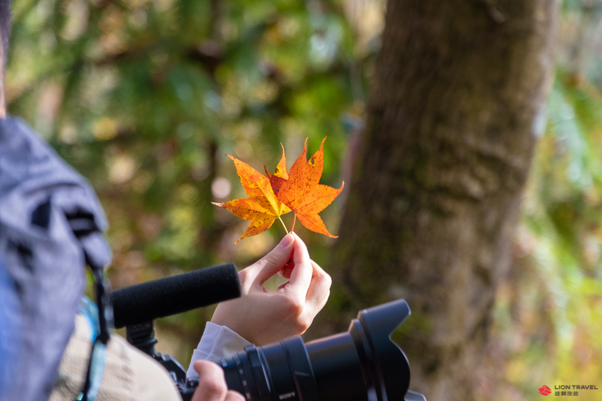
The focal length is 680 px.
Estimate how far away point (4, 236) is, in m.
0.468
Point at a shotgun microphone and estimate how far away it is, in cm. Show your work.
Pixel: (174, 294)
Edges: (113, 311), (237, 278)
Apparent size = sqrt((237 - 113)^2 + (311 - 278)^2) = 128 px
True size: about 11.7 cm
Depth = focal length * true size / apparent size = 680 * 11.7 / 128 = 62.2 cm
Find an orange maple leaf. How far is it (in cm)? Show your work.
Pixel: (306, 190)
Edges: (306, 140), (314, 230)
Apparent size = sqrt((314 - 306)^2 + (230 - 140)^2) = 90 px
True size: about 9.5 cm
Depth = focal length * true size / apparent size = 680 * 9.5 / 90 = 71.8 cm
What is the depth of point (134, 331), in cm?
63.0
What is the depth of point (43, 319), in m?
0.472
